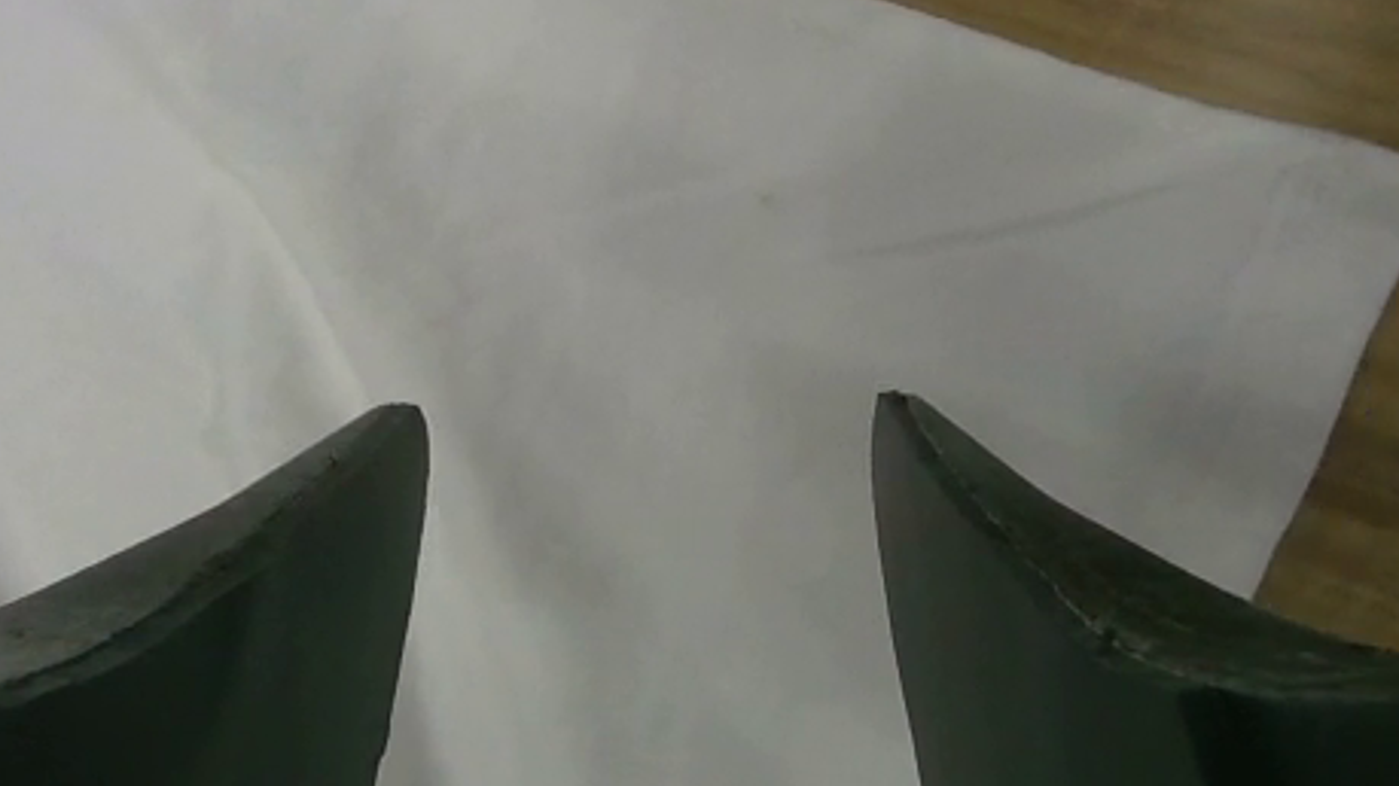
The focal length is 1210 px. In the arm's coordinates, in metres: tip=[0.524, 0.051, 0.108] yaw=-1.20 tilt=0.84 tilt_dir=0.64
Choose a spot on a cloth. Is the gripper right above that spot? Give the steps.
Cloth: pixel (156, 132)
Where the gripper would land: (777, 347)
Offset right in the image ≈ -0.129 m
Offset up in the image ≈ 0.041 m
Image right, in the arm's axes = (cos(yaw), sin(yaw)) = (cos(-1.20), sin(-1.20)) = (0.362, -0.932)
Image up, in the arm's axes = (-sin(yaw), cos(yaw)) = (0.932, 0.362)
Move = offset right × image right + offset up × image up = -0.129 × (0.362, -0.932) + 0.041 × (0.932, 0.362) = (-0.008, 0.135) m
Target = tip + move = (0.524, 0.051) + (-0.008, 0.135) = (0.516, 0.186) m
Distance to move = √((-0.008)² + 0.135²) = 0.135 m
Lined up (within 0.02 m)? 0.135 ≥ 0.02, so no
